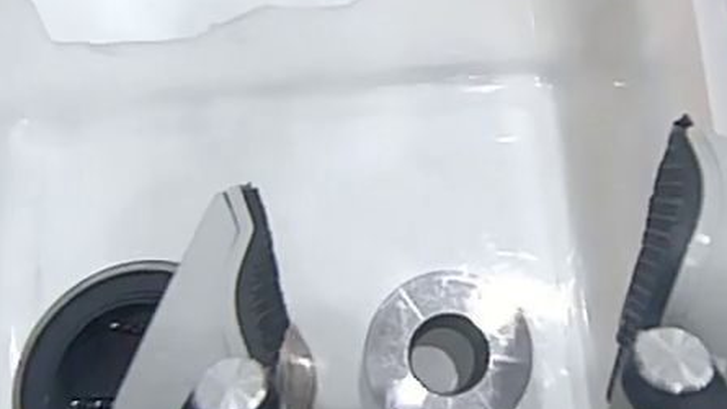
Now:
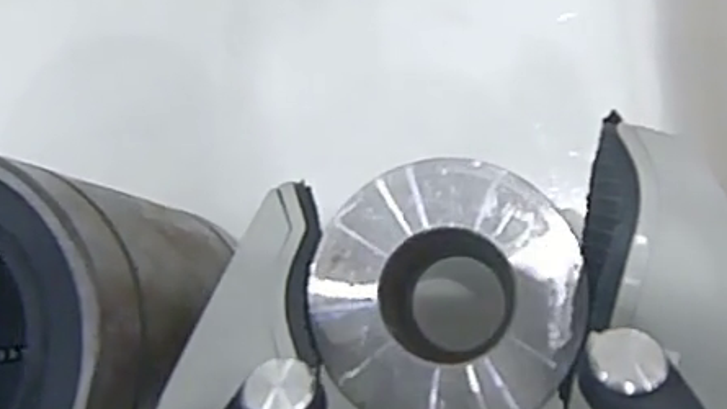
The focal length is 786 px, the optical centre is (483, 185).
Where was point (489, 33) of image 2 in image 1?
[450, 169]
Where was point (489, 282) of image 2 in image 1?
[462, 346]
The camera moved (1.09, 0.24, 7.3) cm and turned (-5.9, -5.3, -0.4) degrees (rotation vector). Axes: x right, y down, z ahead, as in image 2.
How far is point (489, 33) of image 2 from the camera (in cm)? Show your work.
In image 1: (450, 169)
Lens distortion: small
Corrected for the turn = (450, 169) rotated by (5.9, 5.3, 0.4) degrees = (523, 88)
Disparity in y = 88 − 33 = 55 px
Pixels from centre = 88 − 185 = -97 px
Depth = (focal length × move down − pixels from centre × move ahead) ÷ disparity = (786 × 0.24 − (-97) × 7.3) ÷ 55 = (188.64 − (-708.1)) ÷ 55 = 896.74 ÷ 55 = 16.3 cm
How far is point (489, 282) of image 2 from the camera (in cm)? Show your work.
In image 1: (462, 346)
Lens distortion: small
Corrected for the turn = (462, 346) rotated by (5.9, 5.3, 0.4) degrees = (534, 263)
Disparity in x = 534 − 489 = 45 px
Pixels from centre = 534 − 483 = 51 px
Depth = (focal length × move right − pixels from centre × move ahead) ÷ disparity = (786 × 1.09 − 51 × 7.3) ÷ 45 = (856.74 − 372.3) ÷ 45 = 484.44 ÷ 45 = 10.8 cm
